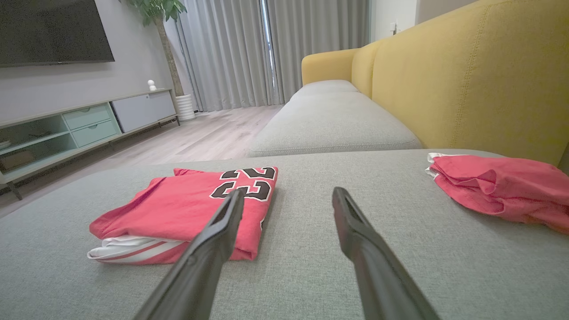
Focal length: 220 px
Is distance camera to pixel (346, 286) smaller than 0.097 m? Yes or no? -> No.
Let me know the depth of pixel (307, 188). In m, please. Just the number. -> 0.34
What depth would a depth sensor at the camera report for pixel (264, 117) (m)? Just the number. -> 2.87
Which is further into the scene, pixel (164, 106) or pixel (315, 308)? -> pixel (164, 106)
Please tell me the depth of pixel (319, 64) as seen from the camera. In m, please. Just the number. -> 2.57
